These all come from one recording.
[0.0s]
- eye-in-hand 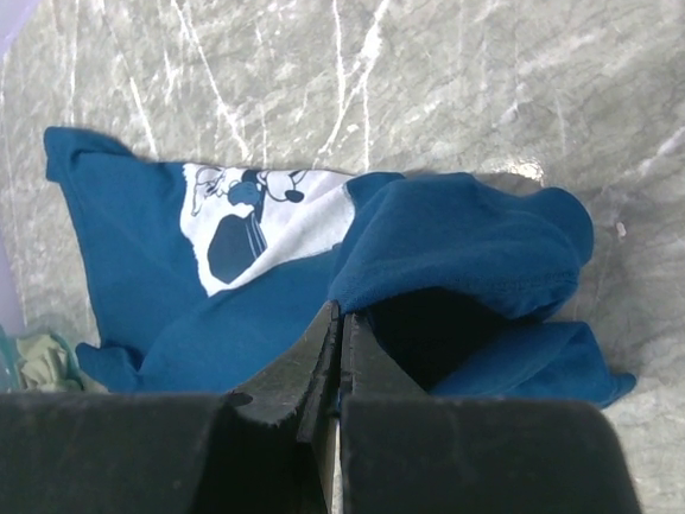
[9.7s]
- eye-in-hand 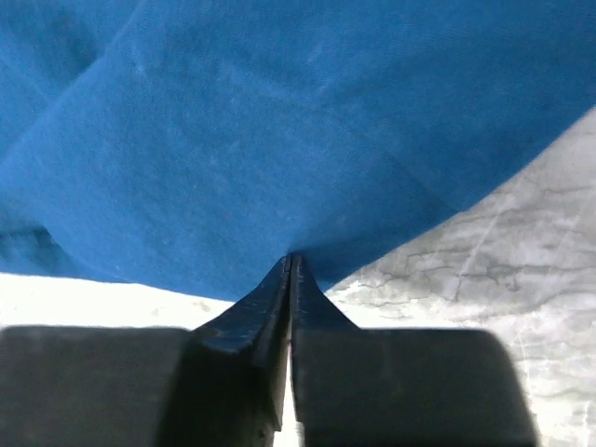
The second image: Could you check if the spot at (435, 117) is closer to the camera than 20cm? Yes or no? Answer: Yes
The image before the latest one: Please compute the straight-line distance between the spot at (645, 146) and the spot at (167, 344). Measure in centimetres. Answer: 44.0cm
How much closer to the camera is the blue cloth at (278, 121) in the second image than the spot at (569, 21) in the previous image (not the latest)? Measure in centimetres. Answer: 10.7cm
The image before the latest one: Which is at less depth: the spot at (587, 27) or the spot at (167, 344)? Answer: The spot at (587, 27)
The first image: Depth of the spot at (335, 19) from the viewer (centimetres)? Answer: 31.1cm
